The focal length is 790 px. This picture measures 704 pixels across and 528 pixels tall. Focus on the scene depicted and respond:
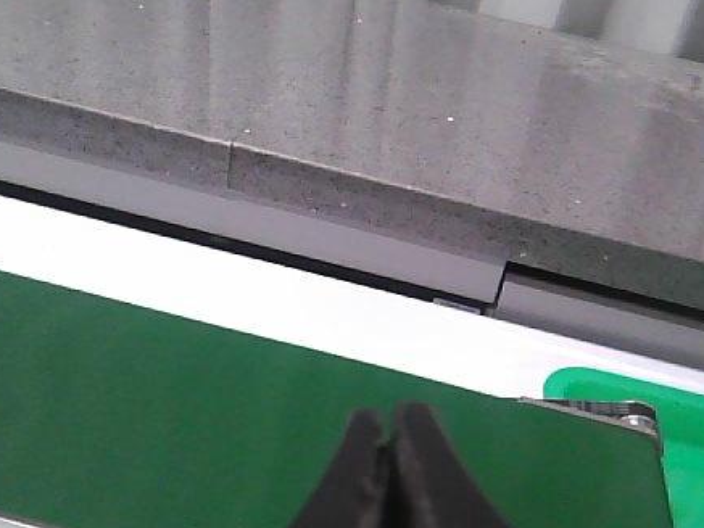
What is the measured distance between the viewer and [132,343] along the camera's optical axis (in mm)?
418

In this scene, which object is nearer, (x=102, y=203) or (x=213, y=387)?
(x=213, y=387)

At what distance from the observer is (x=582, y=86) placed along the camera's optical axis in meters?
0.879

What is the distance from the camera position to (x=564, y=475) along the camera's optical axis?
1.268 ft

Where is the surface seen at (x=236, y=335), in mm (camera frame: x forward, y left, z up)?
(435, 63, -39)

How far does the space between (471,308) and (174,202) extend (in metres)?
0.248

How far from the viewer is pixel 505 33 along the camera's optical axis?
102.2cm

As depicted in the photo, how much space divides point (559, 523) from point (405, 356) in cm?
21.5

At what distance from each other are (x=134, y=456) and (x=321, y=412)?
0.298ft

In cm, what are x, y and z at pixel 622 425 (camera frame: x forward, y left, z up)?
(42.3, -14.5, -8.7)

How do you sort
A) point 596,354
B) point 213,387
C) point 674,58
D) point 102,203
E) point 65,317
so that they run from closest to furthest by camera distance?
point 213,387 < point 65,317 < point 596,354 < point 102,203 < point 674,58

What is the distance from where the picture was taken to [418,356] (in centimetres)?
56.4

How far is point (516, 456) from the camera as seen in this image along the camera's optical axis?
0.393 metres

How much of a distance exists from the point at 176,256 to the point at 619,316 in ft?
1.127

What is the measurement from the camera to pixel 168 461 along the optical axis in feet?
1.169

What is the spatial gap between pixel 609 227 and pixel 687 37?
627 mm

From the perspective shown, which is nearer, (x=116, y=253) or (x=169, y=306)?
(x=169, y=306)

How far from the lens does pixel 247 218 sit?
2.041 feet

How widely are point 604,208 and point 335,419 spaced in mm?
316

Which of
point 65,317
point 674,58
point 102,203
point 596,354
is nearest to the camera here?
point 65,317

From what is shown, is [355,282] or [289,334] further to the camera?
[355,282]

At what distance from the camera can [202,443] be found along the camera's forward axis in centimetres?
36.9

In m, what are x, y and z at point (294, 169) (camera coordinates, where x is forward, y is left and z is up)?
(0.587, 0.043, 0.070)
